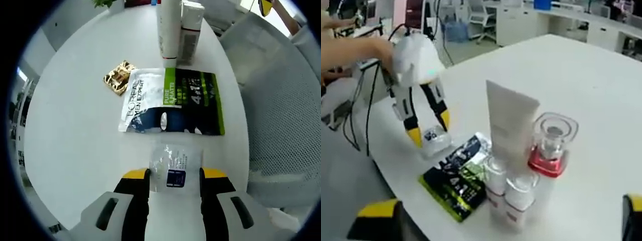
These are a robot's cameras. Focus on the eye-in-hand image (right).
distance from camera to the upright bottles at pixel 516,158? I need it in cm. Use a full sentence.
Along the camera's viewing axis, the upright bottles at pixel 516,158 are 19.0 cm out.
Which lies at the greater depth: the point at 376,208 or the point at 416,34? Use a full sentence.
Looking at the point at 376,208 and the point at 416,34, the one further back is the point at 416,34.
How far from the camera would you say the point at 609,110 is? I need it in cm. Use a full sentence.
The point at 609,110 appears at a camera distance of 42.1 cm.
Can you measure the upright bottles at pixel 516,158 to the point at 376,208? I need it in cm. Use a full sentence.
The upright bottles at pixel 516,158 and the point at 376,208 are 14.0 cm apart.
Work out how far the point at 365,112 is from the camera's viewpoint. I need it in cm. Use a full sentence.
Along the camera's viewing axis, the point at 365,112 is 50.3 cm out.
